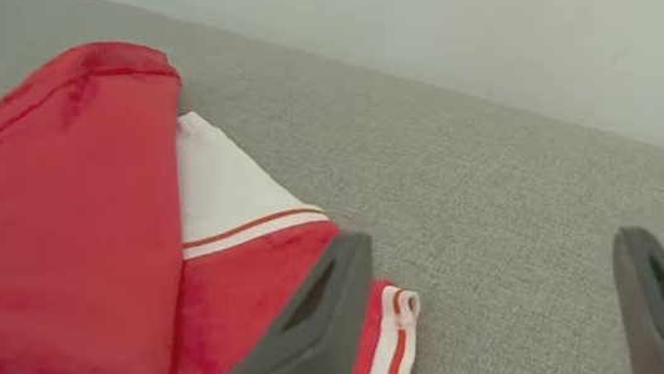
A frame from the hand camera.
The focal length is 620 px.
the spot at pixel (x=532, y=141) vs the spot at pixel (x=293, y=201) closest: The spot at pixel (x=293, y=201)
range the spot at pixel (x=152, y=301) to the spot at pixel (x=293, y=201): 8 cm
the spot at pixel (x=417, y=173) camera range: 33 cm
